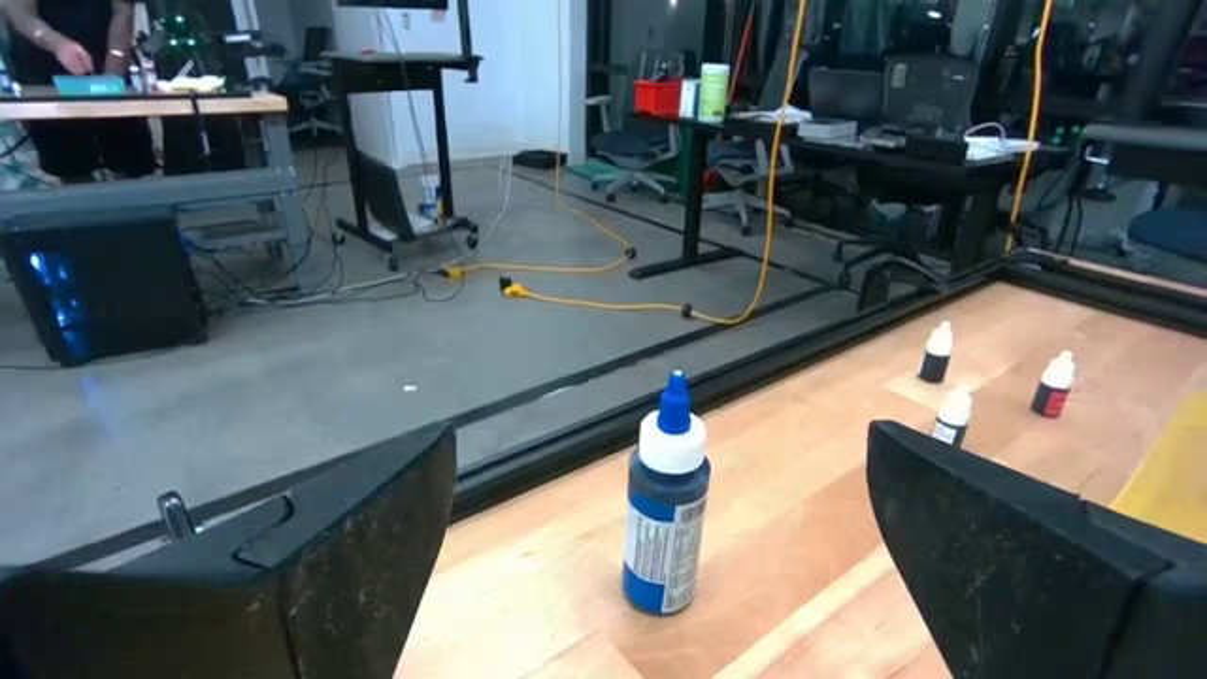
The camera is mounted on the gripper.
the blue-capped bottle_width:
32 millimetres.
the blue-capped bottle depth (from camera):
244 millimetres.
